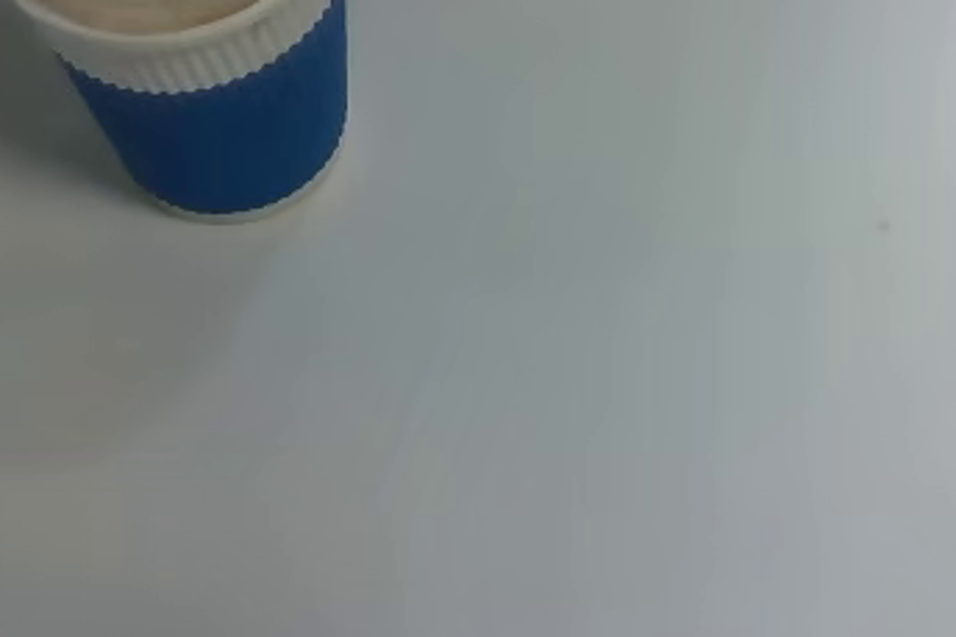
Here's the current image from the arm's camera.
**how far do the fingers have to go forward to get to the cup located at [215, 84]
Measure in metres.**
0.223 metres

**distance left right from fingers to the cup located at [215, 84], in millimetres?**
Left 68 millimetres

